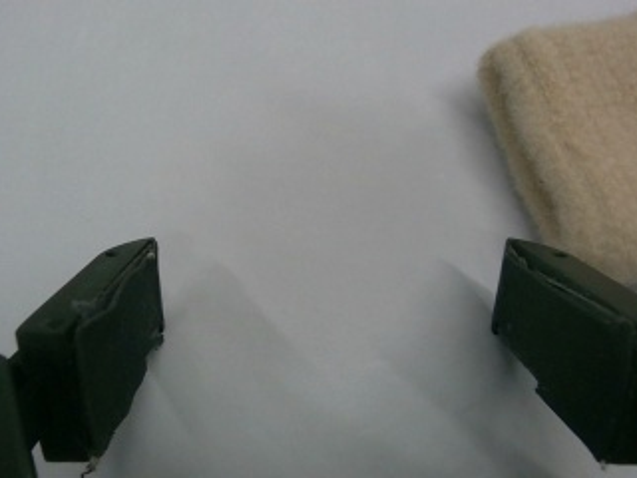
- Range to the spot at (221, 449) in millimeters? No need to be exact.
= 89
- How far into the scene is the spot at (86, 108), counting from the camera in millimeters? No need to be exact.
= 134
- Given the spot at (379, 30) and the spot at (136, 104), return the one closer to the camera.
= spot at (136, 104)
